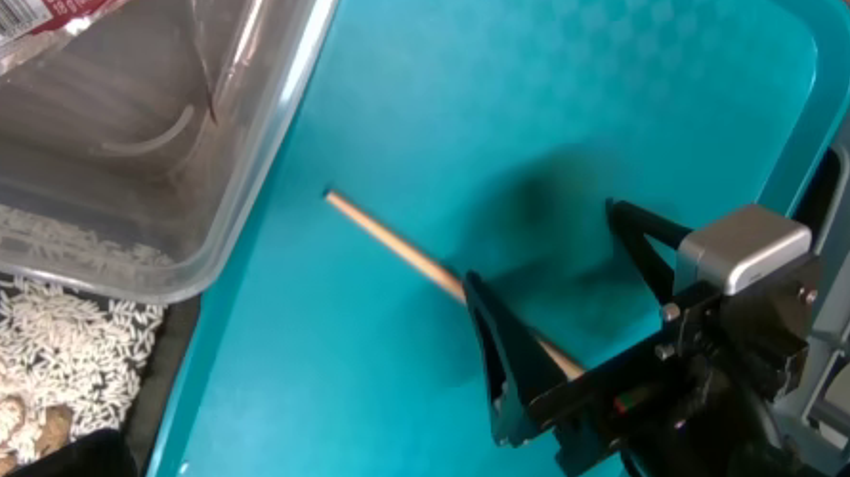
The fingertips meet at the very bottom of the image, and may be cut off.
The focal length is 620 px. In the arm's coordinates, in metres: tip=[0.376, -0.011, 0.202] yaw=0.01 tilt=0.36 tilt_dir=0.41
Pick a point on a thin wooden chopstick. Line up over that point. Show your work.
Thin wooden chopstick: pixel (426, 268)
Where the gripper would land: (282, 182)
Error right in the picture ≈ 0.070 m
Error up in the picture ≈ -0.049 m
Picture right, in the arm's axes = (cos(yaw), sin(yaw)) = (cos(0.01), sin(0.01)) = (1.000, 0.010)
Picture up, in the arm's axes = (-sin(yaw), cos(yaw)) = (-0.010, 1.000)
Move = error right · picture right + error up · picture up = 0.070 · (1.000, 0.010) + (-0.049) · (-0.010, 1.000) = (0.070, -0.048) m
New position = tip + move = (0.376, -0.011) + (0.070, -0.048) = (0.446, -0.059) m
Length of the move = √(0.070² + (-0.048)²) = 0.085 m
Lined up to begin with (within 0.02 m)? 0.085 ≥ 0.02, so no
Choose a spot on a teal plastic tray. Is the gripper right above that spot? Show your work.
Teal plastic tray: pixel (585, 54)
Where the gripper would land: (282, 182)
Error right in the picture ≈ 0.152 m
Error up in the picture ≈ 0.056 m
Picture right, in the arm's axes = (cos(yaw), sin(yaw)) = (cos(0.01), sin(0.01)) = (1.000, 0.010)
Picture up, in the arm's axes = (-sin(yaw), cos(yaw)) = (-0.010, 1.000)
Move = error right · picture right + error up · picture up = 0.152 · (1.000, 0.010) + 0.056 · (-0.010, 1.000) = (0.151, 0.058) m
New position = tip + move = (0.376, -0.011) + (0.151, 0.058) = (0.527, 0.047) m
Length of the move = √(0.151² + 0.058²) = 0.162 m
Lined up (within 0.02 m)? 0.162 ≥ 0.02, so no
